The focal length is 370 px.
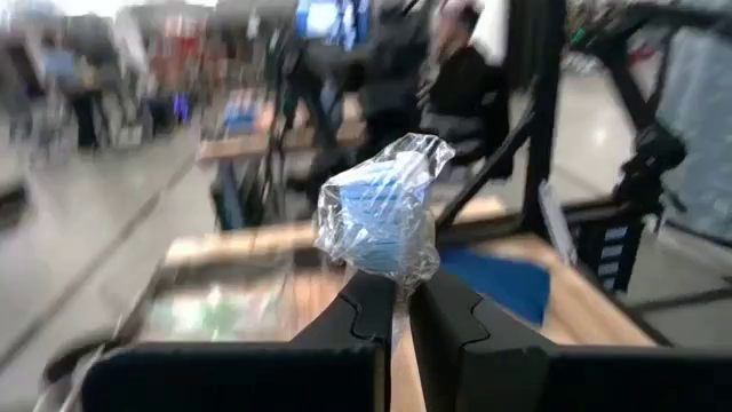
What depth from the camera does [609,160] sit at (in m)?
3.121

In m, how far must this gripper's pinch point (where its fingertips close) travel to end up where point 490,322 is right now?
0.046

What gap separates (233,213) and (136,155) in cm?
399.2

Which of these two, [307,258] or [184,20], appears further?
[184,20]

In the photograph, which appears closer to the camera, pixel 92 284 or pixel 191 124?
pixel 92 284

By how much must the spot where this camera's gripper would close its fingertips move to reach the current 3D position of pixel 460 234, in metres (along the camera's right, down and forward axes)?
(0.172, 0.030, 0.626)

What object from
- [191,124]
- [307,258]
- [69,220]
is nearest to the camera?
[307,258]

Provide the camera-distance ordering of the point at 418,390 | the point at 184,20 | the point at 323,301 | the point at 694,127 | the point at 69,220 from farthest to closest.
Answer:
the point at 184,20
the point at 69,220
the point at 694,127
the point at 323,301
the point at 418,390

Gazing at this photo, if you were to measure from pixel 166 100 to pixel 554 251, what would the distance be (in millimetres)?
5250

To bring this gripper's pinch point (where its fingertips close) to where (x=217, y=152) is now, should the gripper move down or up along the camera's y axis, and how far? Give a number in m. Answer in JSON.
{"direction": "up", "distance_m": 0.261}

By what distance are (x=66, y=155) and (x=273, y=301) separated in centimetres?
579.6

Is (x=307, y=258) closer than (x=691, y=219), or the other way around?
(x=307, y=258)

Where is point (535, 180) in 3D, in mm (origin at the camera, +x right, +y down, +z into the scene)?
(310, -53, 685)

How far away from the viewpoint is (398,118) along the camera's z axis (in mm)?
433

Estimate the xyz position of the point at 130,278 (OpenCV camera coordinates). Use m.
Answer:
(-1.503, 0.440, 2.325)

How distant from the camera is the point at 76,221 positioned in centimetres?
318.7

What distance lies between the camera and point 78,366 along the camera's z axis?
503mm

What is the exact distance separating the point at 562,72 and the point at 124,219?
351.1 cm

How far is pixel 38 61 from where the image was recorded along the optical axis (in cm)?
421.9

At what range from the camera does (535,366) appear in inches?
1.50

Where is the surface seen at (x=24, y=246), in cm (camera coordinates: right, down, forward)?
(-268.3, 29.3, 286.1)

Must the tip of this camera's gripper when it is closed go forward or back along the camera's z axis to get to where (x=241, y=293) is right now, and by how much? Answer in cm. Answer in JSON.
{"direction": "forward", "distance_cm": 52.8}

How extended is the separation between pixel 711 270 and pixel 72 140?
617.6cm

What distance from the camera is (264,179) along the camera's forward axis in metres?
2.342

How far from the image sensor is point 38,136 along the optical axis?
4.445 meters

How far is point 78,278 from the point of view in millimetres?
2389

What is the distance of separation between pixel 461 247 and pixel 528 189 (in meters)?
0.166
